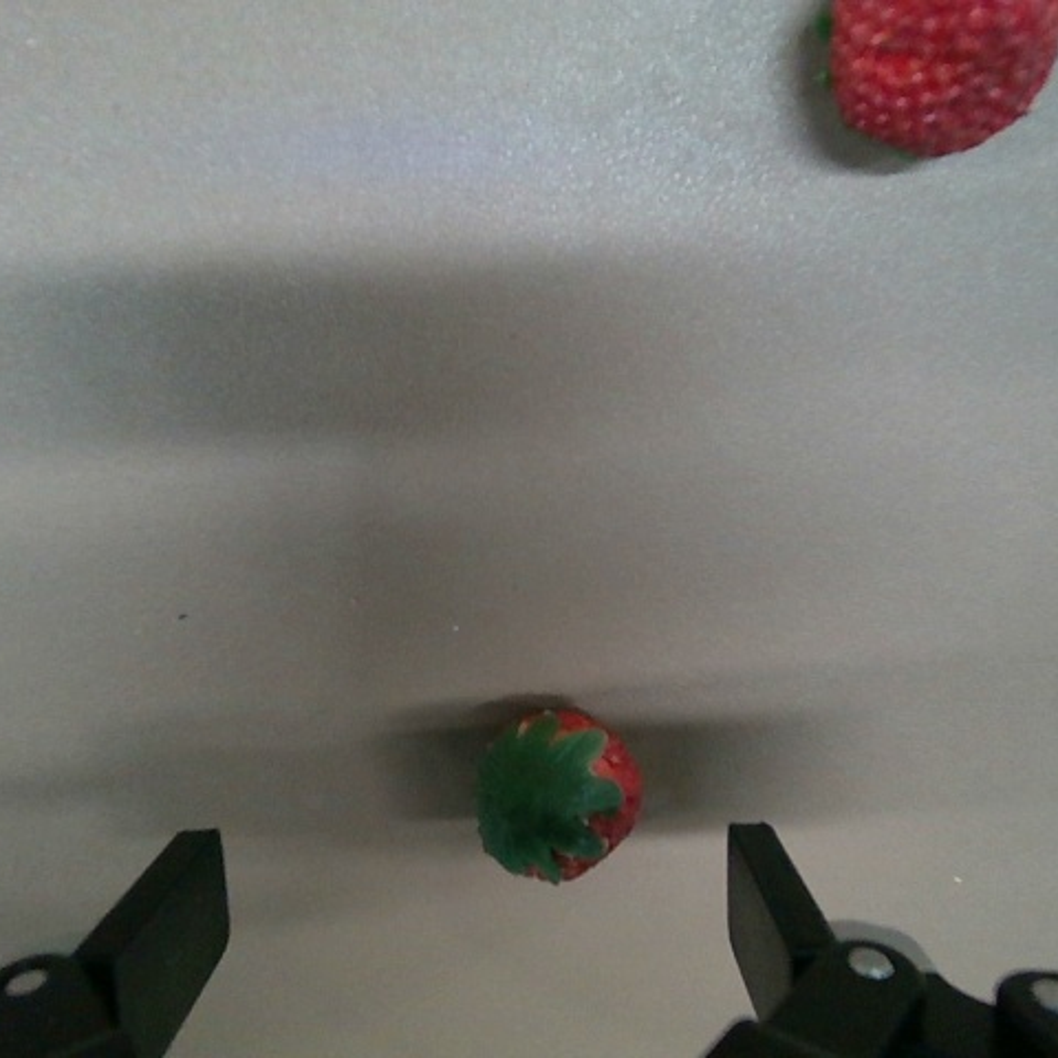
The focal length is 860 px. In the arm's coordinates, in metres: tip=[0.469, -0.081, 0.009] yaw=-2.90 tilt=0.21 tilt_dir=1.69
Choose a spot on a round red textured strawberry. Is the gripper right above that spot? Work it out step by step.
Round red textured strawberry: at (933, 76)
Spot straight below the gripper: (478, 842)
Gap right in the picture: about 0.065 m
Gap up in the picture: about 0.130 m
Picture right, in the arm's axes = (cos(yaw), sin(yaw)) = (cos(-2.90), sin(-2.90)) = (-0.971, -0.239)
Picture up, in the arm's axes = (-sin(yaw), cos(yaw)) = (0.239, -0.971)
Move = gap right * picture right + gap up * picture up = 0.065 * (-0.971, -0.239) + 0.130 * (0.239, -0.971) = (-0.032, -0.142) m
Target = tip + move = (0.469, -0.081) + (-0.032, -0.142) = (0.437, -0.223) m
Length of the move = sqrt((-0.032)^2 + (-0.142)^2) = 0.146 m
Lined up (within 0.02 m)? 0.146 >= 0.02, so no
